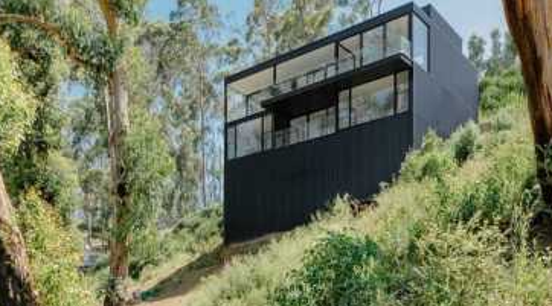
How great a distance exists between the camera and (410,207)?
25.0 ft

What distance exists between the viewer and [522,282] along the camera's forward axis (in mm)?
3597

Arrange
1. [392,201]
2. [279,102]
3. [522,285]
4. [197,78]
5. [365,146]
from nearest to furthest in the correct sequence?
[522,285]
[392,201]
[365,146]
[279,102]
[197,78]

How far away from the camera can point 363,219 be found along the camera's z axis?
378 inches

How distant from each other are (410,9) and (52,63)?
1086 centimetres

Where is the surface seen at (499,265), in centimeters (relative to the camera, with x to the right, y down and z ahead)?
(158, 80, 386)

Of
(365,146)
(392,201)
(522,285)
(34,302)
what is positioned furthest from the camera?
(365,146)

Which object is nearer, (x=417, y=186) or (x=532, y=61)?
(x=532, y=61)

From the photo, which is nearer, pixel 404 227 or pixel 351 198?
pixel 404 227

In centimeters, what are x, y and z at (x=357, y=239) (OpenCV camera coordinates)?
(77, 83, 504)

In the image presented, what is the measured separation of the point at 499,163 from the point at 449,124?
11.5m

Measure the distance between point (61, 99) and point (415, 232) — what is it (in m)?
8.69

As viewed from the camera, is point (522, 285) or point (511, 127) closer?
point (522, 285)

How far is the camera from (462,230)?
3880mm

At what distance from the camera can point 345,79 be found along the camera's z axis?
1700 centimetres

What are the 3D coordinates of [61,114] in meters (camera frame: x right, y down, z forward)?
(-4.58, -0.81, 10.45)

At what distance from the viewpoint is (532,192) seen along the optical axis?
5.53m

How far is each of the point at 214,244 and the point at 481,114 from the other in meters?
11.6

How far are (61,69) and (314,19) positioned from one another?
69.5ft

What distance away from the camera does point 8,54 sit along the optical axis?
504 cm

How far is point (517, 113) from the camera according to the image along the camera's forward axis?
47.3 ft

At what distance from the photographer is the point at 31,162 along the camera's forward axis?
950cm

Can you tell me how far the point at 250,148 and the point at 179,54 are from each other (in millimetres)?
13974
